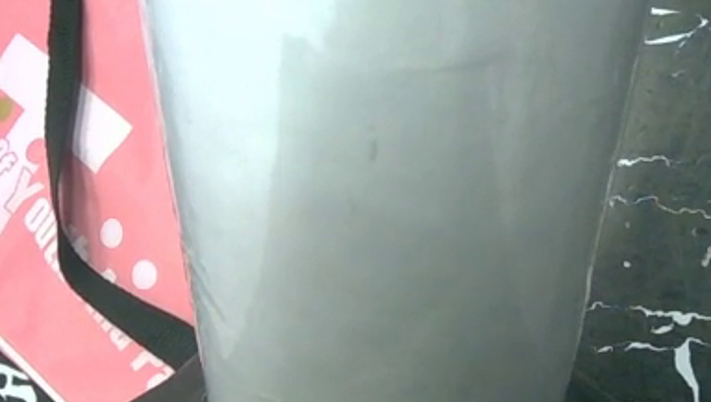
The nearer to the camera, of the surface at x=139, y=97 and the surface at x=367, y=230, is the surface at x=367, y=230.
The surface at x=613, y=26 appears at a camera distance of 68 mm.
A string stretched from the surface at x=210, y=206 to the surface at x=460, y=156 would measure 24 mm.
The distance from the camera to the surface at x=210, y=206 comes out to 75 mm.
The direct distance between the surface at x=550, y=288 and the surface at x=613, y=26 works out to 26 mm.
